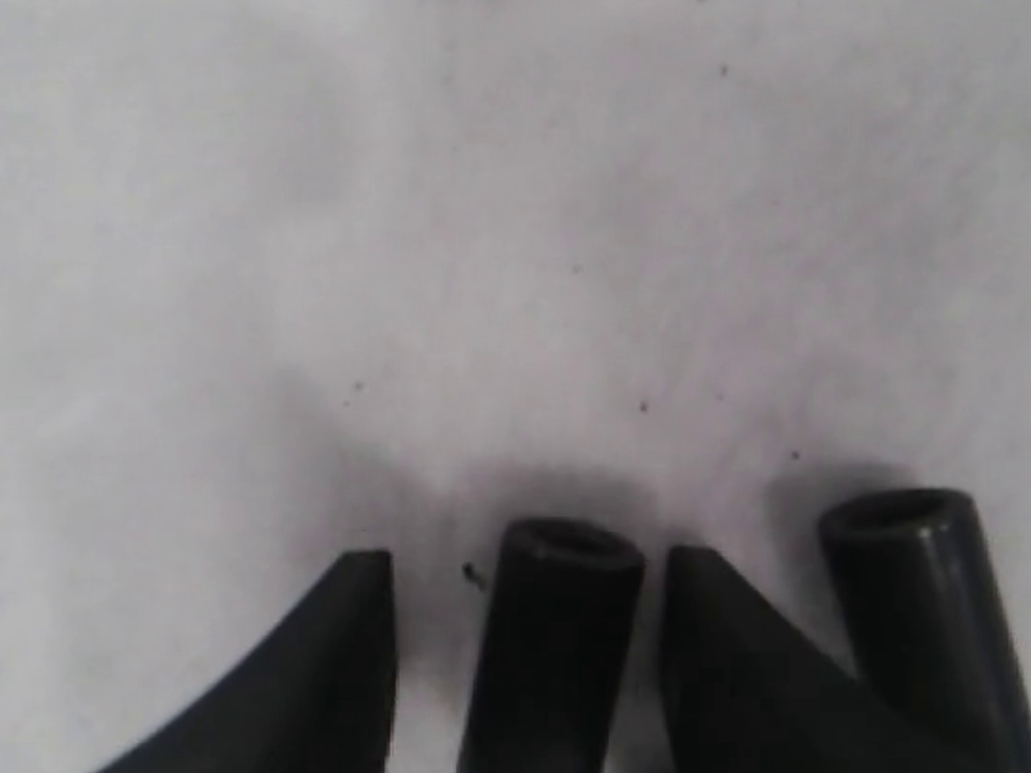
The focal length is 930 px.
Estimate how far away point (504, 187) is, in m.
0.116
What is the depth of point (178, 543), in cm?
12.2
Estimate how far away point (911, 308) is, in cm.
11.4
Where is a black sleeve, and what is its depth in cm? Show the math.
Location: (553, 672)
Edges: (477, 660), (619, 688)
Apparent size = sqrt((619 - 477)^2 + (688 - 660)^2) = 145 px
Physical size: about 1.7 cm
Depth = focal length * physical size / apparent size = 930 * 1.7 / 145 = 10.9 cm
